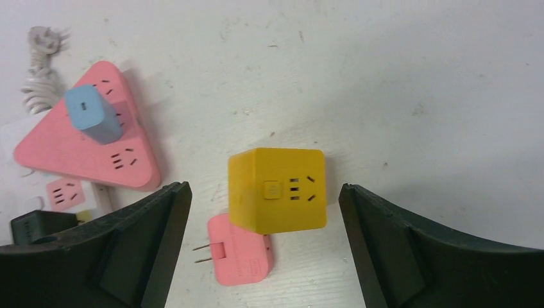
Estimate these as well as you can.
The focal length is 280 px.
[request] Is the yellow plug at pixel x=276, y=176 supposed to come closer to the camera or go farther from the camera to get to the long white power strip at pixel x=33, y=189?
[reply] Farther
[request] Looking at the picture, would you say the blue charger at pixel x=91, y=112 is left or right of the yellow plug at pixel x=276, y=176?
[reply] Left
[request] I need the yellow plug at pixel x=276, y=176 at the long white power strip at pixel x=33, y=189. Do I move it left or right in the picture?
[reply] Left
